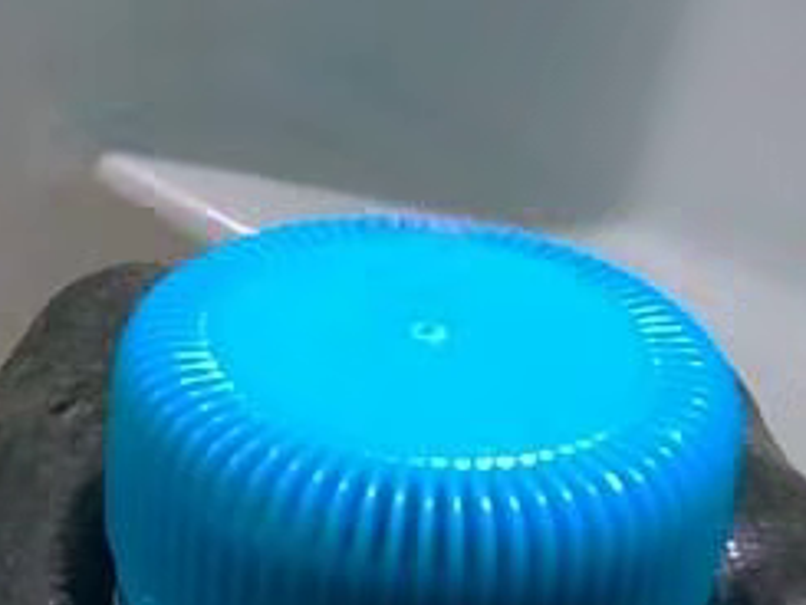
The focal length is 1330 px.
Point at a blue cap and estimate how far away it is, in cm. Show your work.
Location: (426, 455)
Edges: (105, 470), (722, 547)
Size in the image = √((722 − 105)² + (547 − 470)²) = 622 px
Real size ≈ 3.0 cm
Depth = focal length × real size ÷ size in the image = 1330 × 3.0 ÷ 622 = 6.4 cm
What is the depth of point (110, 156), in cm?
30.4
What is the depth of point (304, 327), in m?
0.07
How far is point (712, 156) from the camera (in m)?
0.26
